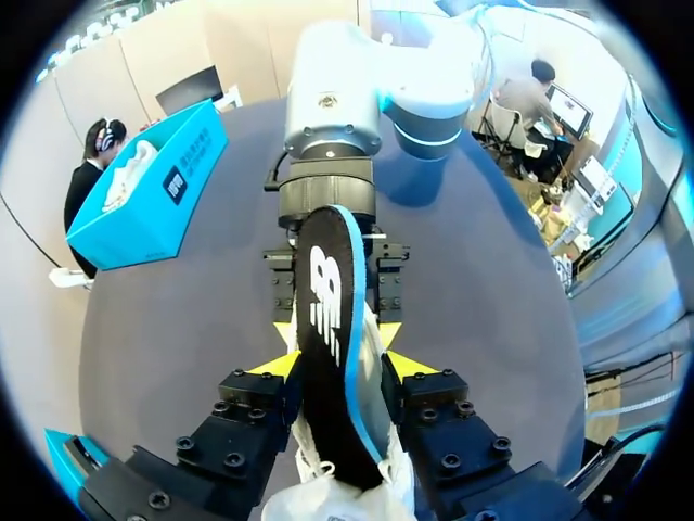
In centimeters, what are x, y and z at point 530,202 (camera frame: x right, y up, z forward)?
(155.5, 53.1, 139.5)

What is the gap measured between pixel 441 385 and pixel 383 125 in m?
0.56

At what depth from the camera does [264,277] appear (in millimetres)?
287

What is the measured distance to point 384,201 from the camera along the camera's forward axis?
344 mm

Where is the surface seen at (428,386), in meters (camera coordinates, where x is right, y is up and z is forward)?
(0.031, -0.045, 0.073)

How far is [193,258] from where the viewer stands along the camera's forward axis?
0.31 metres

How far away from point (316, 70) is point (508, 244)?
13.92 inches

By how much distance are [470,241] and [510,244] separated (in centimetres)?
7.9

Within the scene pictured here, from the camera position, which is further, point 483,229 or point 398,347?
point 483,229

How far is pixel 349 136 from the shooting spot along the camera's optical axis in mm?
173

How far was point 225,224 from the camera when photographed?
337 millimetres

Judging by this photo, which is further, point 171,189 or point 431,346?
point 171,189

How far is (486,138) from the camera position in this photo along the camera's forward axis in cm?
159.9

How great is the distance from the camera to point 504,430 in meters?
0.17

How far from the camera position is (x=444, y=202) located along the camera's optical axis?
1.119 ft

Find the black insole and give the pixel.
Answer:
(329, 315)

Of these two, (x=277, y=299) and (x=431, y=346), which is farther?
(x=431, y=346)

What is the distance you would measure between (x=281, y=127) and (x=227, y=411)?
1.991 feet
